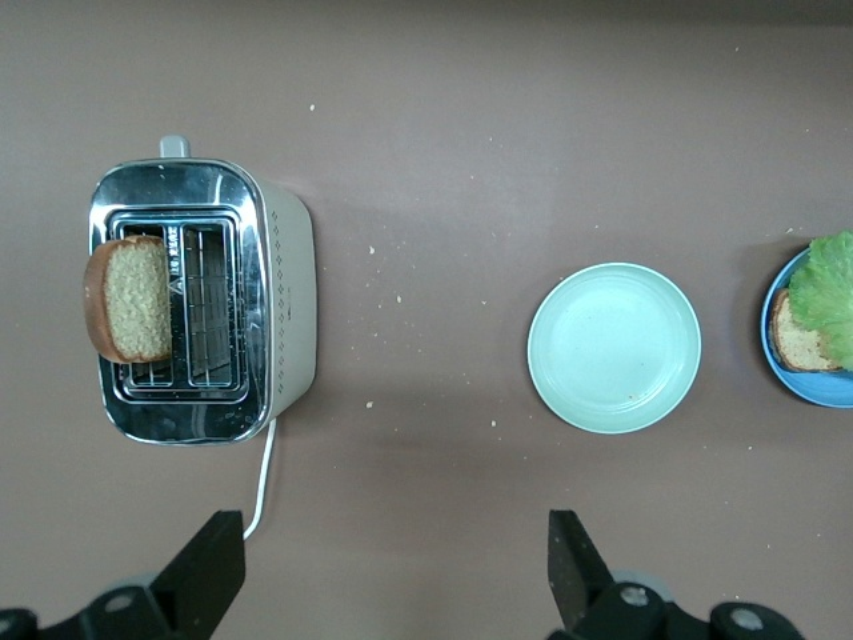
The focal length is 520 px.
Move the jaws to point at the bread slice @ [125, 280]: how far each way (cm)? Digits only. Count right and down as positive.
(-23.4, -7.6)
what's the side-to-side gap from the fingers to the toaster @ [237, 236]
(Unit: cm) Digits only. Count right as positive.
-15.0
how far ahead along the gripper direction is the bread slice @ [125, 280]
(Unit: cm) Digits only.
25.3
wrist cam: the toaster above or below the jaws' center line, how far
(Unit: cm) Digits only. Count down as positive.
-11.3
